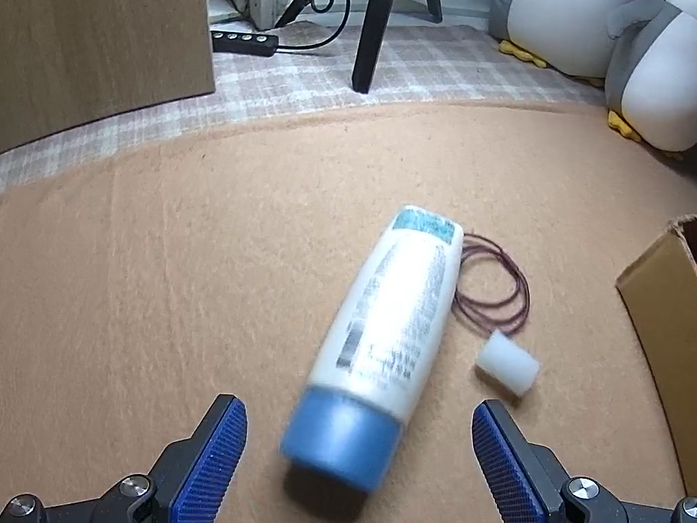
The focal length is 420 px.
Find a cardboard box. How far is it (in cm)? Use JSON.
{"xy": [688, 353], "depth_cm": 18.2}
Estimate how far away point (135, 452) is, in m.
0.157
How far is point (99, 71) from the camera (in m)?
0.227
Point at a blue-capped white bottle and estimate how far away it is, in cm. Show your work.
Position in the image: (374, 362)
Endpoints: (332, 324), (431, 366)
Apparent span = sqrt((431 - 332)**2 + (366 - 324)**2) = 108 px
True span ~ 4.6 cm
Depth = focal length * true span / apparent span = 420 * 4.6 / 108 = 17.9 cm
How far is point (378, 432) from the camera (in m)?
0.151
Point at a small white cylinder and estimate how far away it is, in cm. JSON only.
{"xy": [502, 359], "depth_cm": 19.1}
